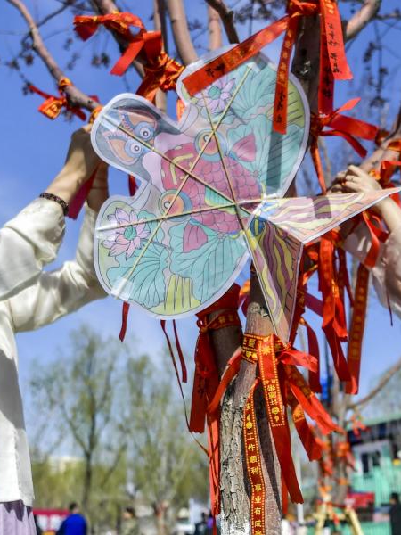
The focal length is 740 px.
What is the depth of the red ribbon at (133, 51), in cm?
226.0
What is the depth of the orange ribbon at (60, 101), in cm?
236.4
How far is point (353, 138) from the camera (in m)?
2.277
